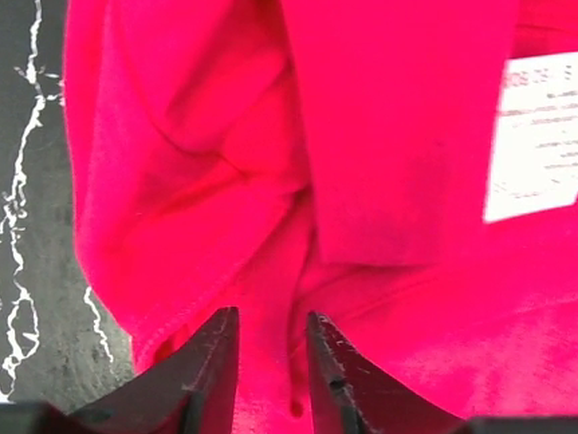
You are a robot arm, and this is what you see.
Between the spot at (3,81) and the spot at (516,60), which is nearer the lens?
spot at (516,60)
Between the spot at (209,185) and the spot at (52,232), which is nearer the lens?
spot at (209,185)
Between the spot at (408,174) and the spot at (122,302), which is nearer the lens?
spot at (408,174)
I want to know how far the spot at (475,322) is from the camera. Report lengths in inches.
6.1
how far is the spot at (52,232) from the spot at (475,322) in real life
Report lengths in inches.
5.5
How far do you reckon the spot at (209,185) is from the spot at (3,81), in inches?
3.2
